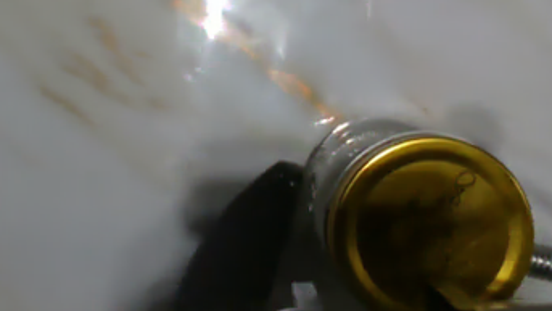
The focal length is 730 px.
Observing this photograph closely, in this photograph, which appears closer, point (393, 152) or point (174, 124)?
point (393, 152)

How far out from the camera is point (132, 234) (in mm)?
343

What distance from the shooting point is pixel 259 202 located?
0.33m

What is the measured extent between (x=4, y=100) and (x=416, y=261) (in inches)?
7.88

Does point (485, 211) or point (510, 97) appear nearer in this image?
point (485, 211)

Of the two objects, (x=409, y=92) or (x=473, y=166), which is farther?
(x=409, y=92)

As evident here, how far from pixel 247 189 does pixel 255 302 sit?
5.1 centimetres

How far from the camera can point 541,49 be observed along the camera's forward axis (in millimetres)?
346

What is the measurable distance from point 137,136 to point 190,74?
1.50 inches

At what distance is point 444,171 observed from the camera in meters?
0.26

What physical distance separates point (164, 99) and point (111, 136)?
30 mm

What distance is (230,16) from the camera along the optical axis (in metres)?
0.34

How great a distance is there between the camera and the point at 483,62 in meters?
0.34

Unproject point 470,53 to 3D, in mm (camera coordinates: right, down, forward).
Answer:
(91, -48, 345)

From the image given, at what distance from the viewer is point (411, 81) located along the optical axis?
34.4 cm

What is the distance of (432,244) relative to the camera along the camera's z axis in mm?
262

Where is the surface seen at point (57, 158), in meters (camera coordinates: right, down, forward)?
(-0.102, 0.002, 0.338)

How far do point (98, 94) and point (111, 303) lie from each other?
0.10m

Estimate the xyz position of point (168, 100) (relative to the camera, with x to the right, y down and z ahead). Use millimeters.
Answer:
(-51, -26, 338)

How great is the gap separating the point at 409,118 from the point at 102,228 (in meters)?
0.15

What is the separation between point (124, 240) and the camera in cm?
34.3
